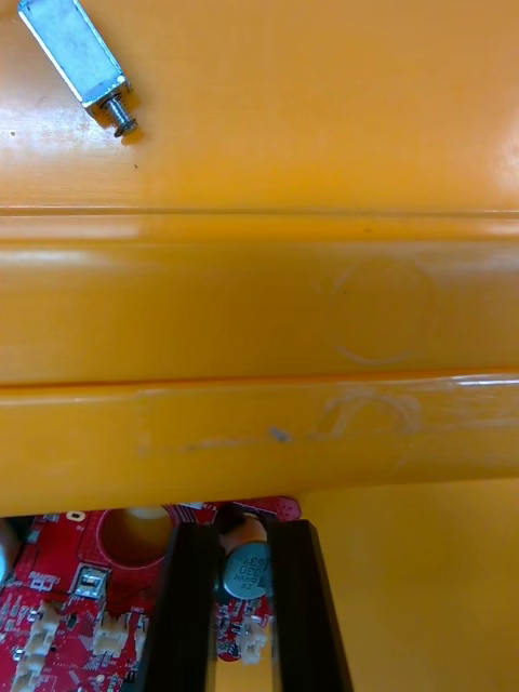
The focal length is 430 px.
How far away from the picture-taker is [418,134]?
0.341 feet

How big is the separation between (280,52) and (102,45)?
0.04 metres

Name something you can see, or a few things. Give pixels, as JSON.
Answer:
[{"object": "round red circuit board", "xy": [65, 628]}]

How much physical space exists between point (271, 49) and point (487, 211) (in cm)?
6.7

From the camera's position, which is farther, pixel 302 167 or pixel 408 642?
pixel 408 642

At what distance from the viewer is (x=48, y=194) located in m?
0.10

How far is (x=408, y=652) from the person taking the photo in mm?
143

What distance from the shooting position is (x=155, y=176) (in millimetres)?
99

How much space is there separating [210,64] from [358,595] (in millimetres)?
156

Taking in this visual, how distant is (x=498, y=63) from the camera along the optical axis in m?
0.10

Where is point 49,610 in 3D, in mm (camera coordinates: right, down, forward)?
(-58, 80, 121)

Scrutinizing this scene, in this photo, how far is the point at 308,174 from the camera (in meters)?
0.10

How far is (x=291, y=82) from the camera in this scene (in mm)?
98

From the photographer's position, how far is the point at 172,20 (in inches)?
3.63

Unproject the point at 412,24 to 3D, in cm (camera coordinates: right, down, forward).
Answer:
(3.8, -7.3, 9.8)

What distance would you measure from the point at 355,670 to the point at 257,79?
7.13 inches

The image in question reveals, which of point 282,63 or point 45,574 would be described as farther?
point 45,574

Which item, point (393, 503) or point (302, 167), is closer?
point (302, 167)
